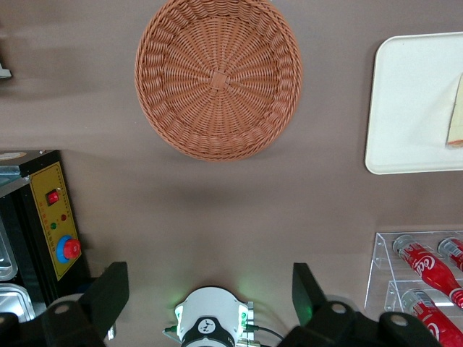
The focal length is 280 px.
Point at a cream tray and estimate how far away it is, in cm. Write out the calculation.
Position in the image: (405, 108)
Edge pixels: (413, 35), (413, 172)
Size in pixels = 172 − 35 = 137 px
Actual size ≈ 26.9 cm
Depth = focal length × actual size ÷ size in pixels = 280 × 26.9 ÷ 137 = 55.0 cm
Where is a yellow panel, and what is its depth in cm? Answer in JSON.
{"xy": [54, 224], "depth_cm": 55.9}
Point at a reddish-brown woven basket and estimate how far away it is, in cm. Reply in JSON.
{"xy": [216, 76], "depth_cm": 52.3}
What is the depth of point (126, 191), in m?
0.619
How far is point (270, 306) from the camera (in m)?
0.726
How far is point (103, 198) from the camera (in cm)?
62.5
